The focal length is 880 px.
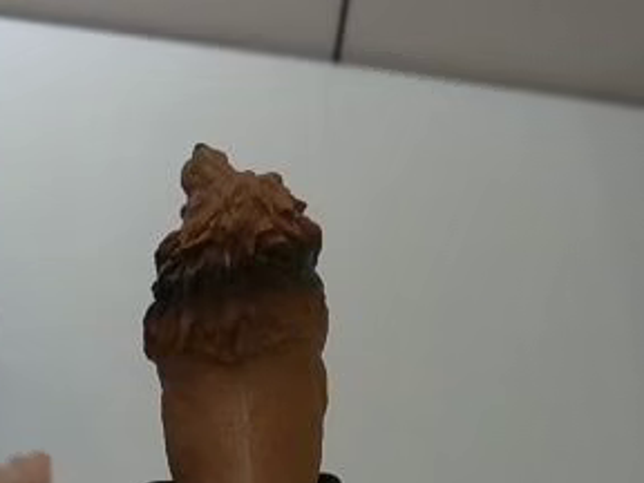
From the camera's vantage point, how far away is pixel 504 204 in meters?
0.416

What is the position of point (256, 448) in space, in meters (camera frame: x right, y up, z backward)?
(-0.012, -0.036, -0.153)

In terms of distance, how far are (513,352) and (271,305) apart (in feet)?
0.658

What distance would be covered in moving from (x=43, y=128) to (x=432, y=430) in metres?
0.236

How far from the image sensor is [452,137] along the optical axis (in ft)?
1.485

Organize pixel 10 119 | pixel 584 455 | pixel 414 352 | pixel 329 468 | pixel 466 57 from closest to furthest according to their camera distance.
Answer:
pixel 329 468 < pixel 584 455 < pixel 414 352 < pixel 10 119 < pixel 466 57

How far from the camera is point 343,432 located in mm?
299

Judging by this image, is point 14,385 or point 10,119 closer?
point 14,385

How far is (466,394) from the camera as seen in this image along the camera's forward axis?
32.0cm

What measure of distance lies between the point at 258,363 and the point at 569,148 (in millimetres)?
336

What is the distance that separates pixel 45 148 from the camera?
0.402 m

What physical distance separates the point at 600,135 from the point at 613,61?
4.9cm

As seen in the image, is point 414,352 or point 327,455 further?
point 414,352

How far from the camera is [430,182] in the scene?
16.56 inches

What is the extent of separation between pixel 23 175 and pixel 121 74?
0.100 meters

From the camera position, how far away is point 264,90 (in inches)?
18.27

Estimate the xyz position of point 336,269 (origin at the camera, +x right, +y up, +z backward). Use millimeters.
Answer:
(5, -12, -363)

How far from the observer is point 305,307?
0.162 meters

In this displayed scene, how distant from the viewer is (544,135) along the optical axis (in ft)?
1.526

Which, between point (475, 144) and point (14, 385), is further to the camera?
point (475, 144)

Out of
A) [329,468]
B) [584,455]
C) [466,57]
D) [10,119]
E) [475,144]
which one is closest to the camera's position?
[329,468]

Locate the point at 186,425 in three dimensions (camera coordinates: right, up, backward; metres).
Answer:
(-0.024, -0.033, -0.156)

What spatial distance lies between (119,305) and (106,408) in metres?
0.051
